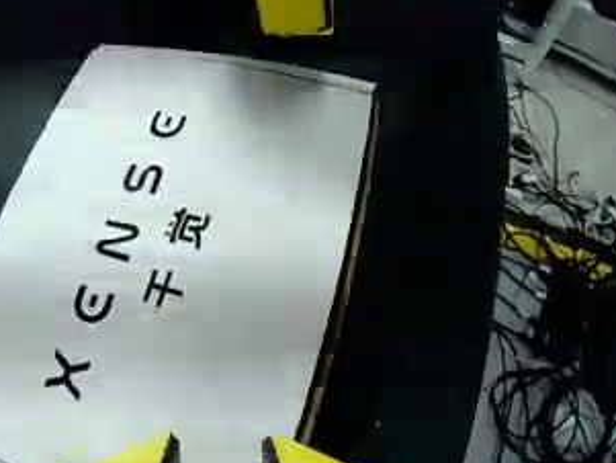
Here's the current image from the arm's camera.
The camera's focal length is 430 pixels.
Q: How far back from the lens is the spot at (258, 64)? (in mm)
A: It's 185 millimeters away.
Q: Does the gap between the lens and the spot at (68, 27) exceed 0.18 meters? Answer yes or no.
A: Yes
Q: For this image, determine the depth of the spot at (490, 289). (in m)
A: Maybe 0.197 meters.
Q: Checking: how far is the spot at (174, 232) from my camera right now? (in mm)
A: 152 millimeters from the camera.
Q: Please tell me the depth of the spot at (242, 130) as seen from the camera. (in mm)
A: 171 millimeters, roughly.
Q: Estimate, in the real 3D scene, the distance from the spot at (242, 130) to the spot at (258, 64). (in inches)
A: Roughly 1.5 inches in a straight line.
